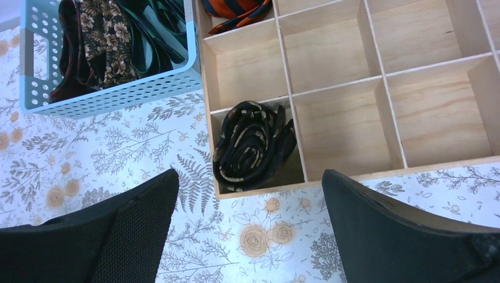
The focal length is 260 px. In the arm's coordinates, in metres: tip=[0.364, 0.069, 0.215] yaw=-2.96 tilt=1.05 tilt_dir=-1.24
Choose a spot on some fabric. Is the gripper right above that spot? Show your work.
Fabric: at (256, 144)
Spot straight below the gripper: (290, 180)
Error right in the picture ≈ -0.033 m
Error up in the picture ≈ 0.043 m
Picture right, in the arm's axes = (cos(yaw), sin(yaw)) = (cos(-2.96), sin(-2.96)) = (-0.984, -0.181)
Picture up, in the arm's axes = (-sin(yaw), cos(yaw)) = (0.181, -0.984)
Move = error right · picture right + error up · picture up = -0.033 · (-0.984, -0.181) + 0.043 · (0.181, -0.984) = (0.040, -0.036) m
Target = tip + move = (0.364, 0.069) + (0.040, -0.036) = (0.404, 0.033) m
Distance to move = √(0.040² + (-0.036)²) = 0.054 m
Lined up (within 0.02 m)? 0.054 ≥ 0.02, so no
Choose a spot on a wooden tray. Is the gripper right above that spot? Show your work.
Wooden tray: at (377, 68)
Spot straight below the gripper: (290, 180)
Error right in the picture ≈ 0.112 m
Error up in the picture ≈ 0.132 m
Picture right, in the arm's axes = (cos(yaw), sin(yaw)) = (cos(-2.96), sin(-2.96)) = (-0.984, -0.181)
Picture up, in the arm's axes = (-sin(yaw), cos(yaw)) = (0.181, -0.984)
Move = error right · picture right + error up · picture up = 0.112 · (-0.984, -0.181) + 0.132 · (0.181, -0.984) = (-0.086, -0.150) m
Target = tip + move = (0.364, 0.069) + (-0.086, -0.150) = (0.278, -0.081) m
Distance to move = √((-0.086)² + (-0.150)²) = 0.173 m
Lined up (within 0.02 m)? 0.173 ≥ 0.02, so no
